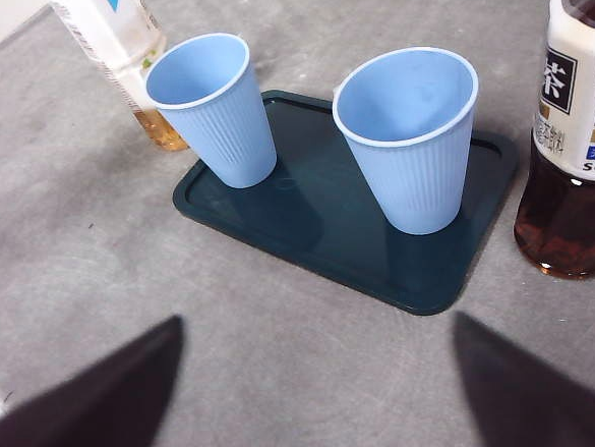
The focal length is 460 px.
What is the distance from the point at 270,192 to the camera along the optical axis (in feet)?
1.295

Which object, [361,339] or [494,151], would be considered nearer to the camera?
[361,339]

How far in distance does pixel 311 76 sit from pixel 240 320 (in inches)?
10.56

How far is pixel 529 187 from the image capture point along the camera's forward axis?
25.7cm

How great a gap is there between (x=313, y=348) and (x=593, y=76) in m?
0.221

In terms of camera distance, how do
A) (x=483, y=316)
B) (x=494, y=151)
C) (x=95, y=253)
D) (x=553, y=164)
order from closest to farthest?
(x=553, y=164) < (x=483, y=316) < (x=494, y=151) < (x=95, y=253)

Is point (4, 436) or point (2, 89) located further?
point (2, 89)

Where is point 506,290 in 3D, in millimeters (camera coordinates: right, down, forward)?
(134, 43, 292)

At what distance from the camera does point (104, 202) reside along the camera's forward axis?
1.497ft

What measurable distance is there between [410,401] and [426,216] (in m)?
0.117

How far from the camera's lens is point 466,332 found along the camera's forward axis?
0.110 metres

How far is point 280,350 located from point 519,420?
23.9 centimetres

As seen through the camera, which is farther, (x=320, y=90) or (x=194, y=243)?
(x=320, y=90)

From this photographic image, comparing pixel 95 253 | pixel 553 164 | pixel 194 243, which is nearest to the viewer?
pixel 553 164

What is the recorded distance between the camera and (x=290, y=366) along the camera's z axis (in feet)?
1.004

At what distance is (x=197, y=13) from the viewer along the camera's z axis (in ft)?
2.041

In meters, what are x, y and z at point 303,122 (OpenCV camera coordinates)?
(0.006, -0.096, 0.434)

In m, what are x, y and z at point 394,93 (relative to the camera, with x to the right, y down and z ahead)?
(0.065, -0.088, 0.305)

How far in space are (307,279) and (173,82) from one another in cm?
18.7

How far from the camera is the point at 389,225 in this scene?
0.340 metres

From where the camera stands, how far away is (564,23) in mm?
174

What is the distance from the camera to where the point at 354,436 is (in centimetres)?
27.1

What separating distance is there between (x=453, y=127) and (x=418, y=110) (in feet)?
0.247
